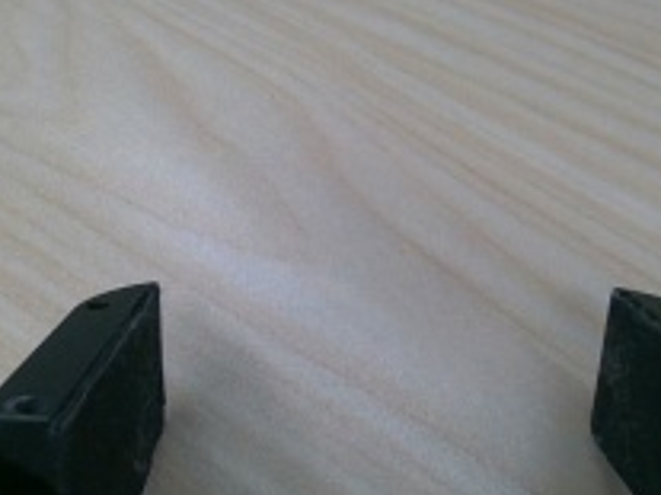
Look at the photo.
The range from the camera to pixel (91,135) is 138 mm.
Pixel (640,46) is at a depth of 154 mm.
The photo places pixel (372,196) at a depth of 131 mm.
